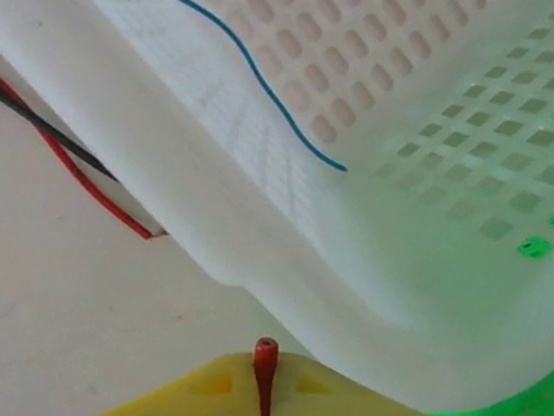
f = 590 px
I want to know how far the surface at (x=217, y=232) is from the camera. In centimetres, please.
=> Looks like 11.0 centimetres.
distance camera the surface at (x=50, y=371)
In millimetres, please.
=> It's about 212 millimetres away.
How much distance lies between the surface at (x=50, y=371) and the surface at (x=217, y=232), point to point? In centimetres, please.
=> My estimate is 13.5 centimetres.
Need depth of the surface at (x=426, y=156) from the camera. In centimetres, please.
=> Somewhere near 19.5 centimetres.
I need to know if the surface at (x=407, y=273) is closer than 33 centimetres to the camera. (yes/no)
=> yes
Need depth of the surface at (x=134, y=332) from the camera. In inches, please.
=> Roughly 8.5 inches.
